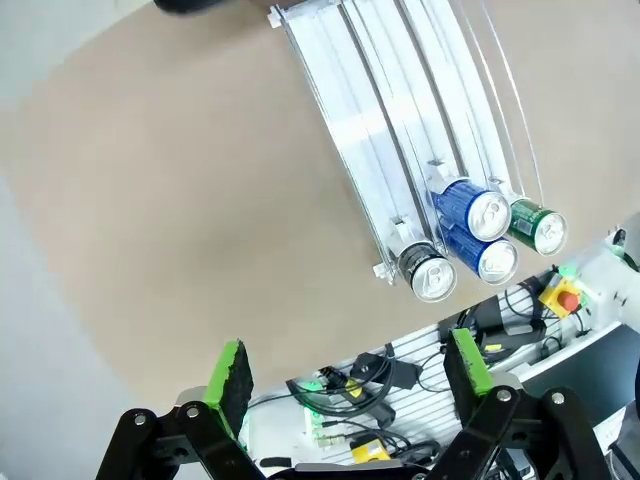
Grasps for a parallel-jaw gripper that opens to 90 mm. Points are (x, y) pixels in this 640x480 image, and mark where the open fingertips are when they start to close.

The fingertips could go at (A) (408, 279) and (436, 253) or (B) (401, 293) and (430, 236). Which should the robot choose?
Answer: B

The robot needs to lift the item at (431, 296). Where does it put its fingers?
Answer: [[399, 287], [445, 244]]

